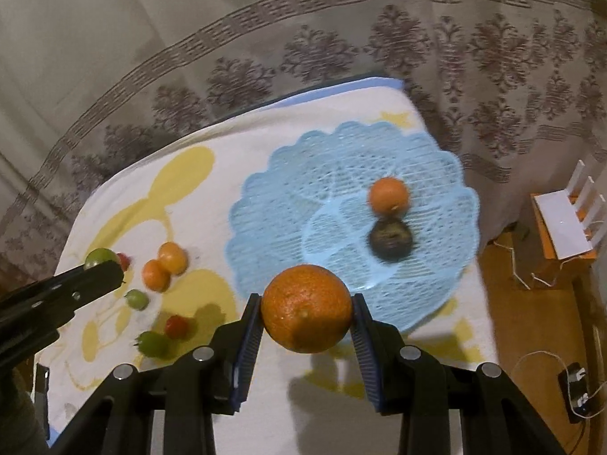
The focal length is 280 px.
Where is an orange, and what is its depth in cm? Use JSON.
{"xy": [306, 313], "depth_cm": 10.3}
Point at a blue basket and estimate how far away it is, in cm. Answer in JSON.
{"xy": [262, 226], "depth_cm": 26.9}
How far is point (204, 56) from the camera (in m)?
0.389
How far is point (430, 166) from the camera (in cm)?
23.1
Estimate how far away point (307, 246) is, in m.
0.273
